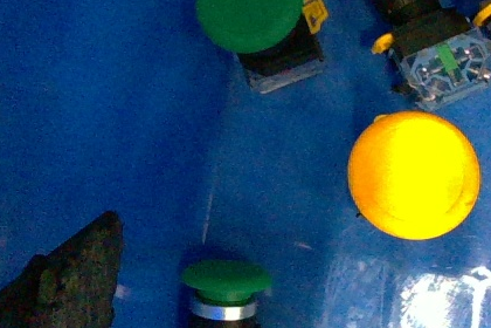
Input: Give the end-effector-frame move to the green button near (227, 289), all three parts. Answer in cm. Digits only. Use signs: + is right and up and forward.
Output: -2.5, -7.7, +4.8
Input: How far forward along the gripper's axis does the yellow button near (414, 176) sit relative to the gripper's fingertips (cm)? Digits only.
Output: 3.5
Input: How far is the yellow button near (414, 176) displaced sideways from the gripper fingers (cm)? Digits only. Positive means right.
Output: +3.5
